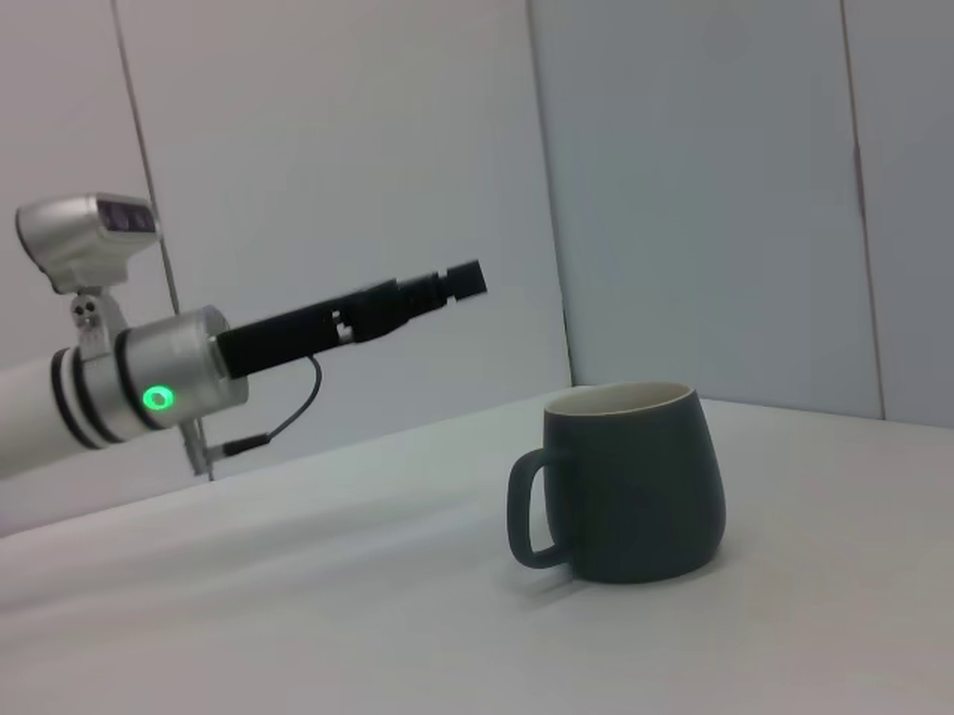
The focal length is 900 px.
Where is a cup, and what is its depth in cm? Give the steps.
Location: (628, 462)
Opposite edges: (508, 495), (719, 474)
Apparent size = √((719 − 508)² + (495 − 474)²) = 212 px
Physical size ≈ 11.2 cm
Depth = focal length × physical size ÷ apparent size = 900 × 11.2 ÷ 212 = 47.5 cm
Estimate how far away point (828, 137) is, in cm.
68.0
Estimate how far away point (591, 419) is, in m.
0.460
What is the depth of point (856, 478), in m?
0.573
